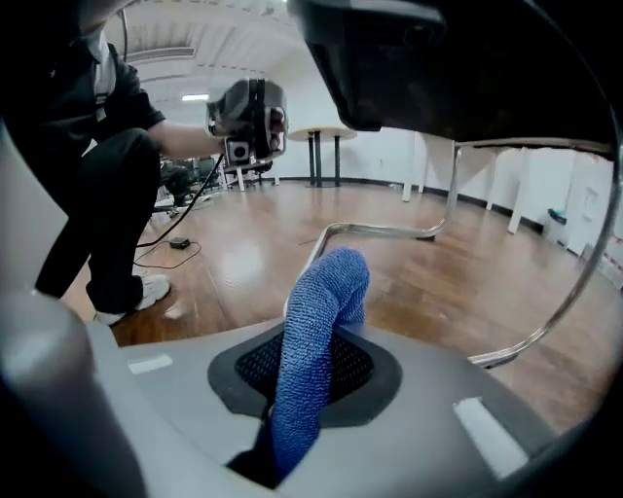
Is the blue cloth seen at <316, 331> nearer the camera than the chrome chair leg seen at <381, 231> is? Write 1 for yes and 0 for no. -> 1
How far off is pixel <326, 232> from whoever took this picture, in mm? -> ~513 millimeters.
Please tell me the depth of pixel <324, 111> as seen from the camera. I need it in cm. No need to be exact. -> ~205 centimeters.
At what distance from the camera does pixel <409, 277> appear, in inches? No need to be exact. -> ~12 inches.
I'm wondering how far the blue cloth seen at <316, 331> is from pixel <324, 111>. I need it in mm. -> ~3141 millimeters.
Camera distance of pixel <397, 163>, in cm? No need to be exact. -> ~175 centimeters.
